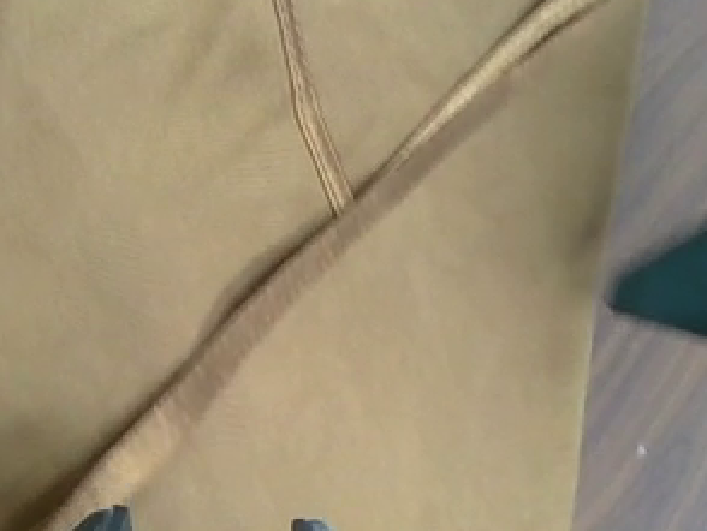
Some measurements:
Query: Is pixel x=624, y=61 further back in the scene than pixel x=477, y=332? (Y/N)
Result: Y.
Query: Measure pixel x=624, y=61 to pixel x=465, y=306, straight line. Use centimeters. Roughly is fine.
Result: Approx. 13 cm.
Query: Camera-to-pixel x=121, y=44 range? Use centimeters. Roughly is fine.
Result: Approx. 20 cm.
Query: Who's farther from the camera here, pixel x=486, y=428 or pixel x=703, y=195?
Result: Pixel x=703, y=195.
